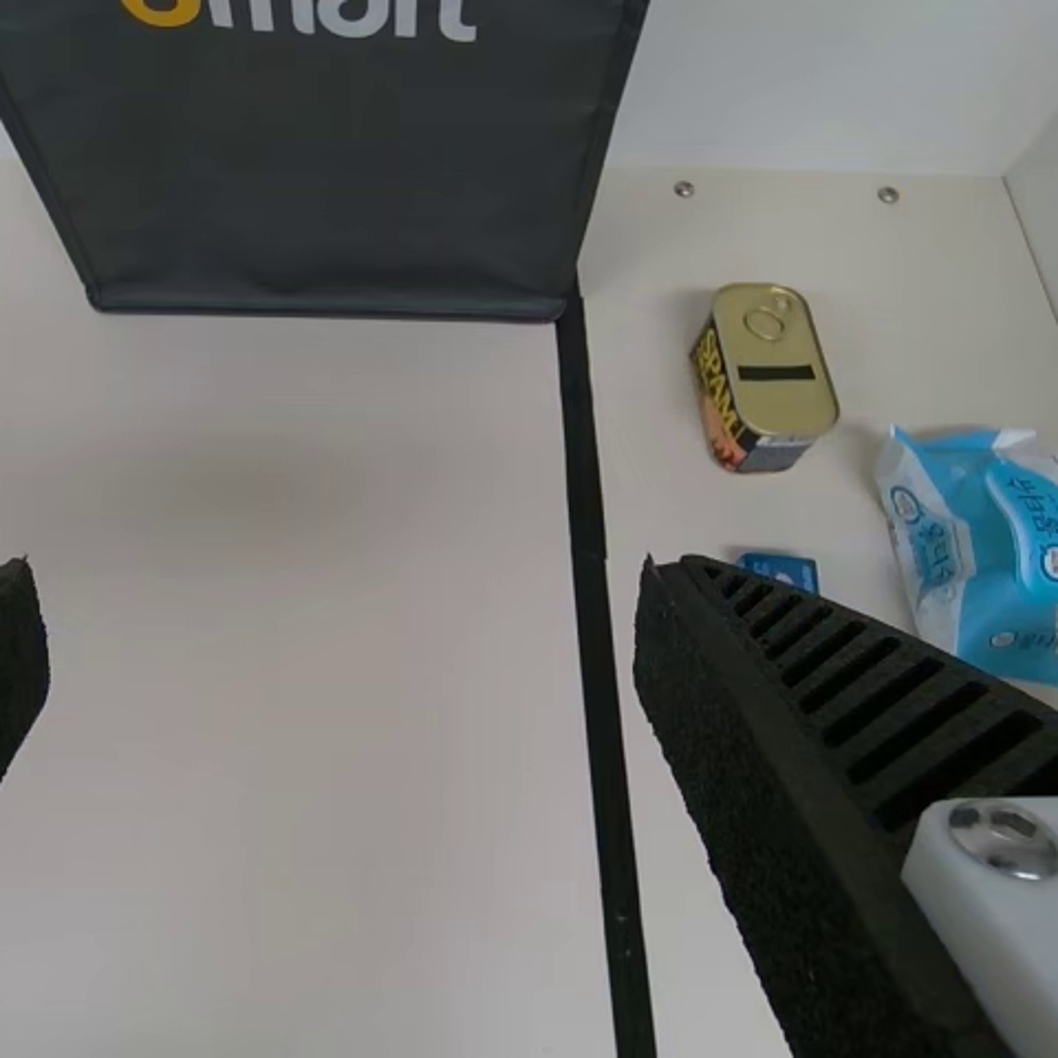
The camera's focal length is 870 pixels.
1. Suppose something hits the black strip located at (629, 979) on the side opposite the blue-white packet located at (990, 534). Does the black strip move left or right in the image?
Right.
2. With a gradient filter shading the upper part of the frame, which of the black strip or the blue-white packet located at (990, 534) receives heavier shading?
The blue-white packet.
3. Which way should a wrist camera swing, left or right, to re-center its view from the black strip to the blue-white packet located at (990, 534)?
Right.
4. To get the tin located at (761, 369) more centred, should the arm rotate the camera a bit left?
No.
5. If you slide a card upward over the picture from the bottom, which of the blue-white packet located at (990, 534) or the black strip disappears sooner?
The black strip.
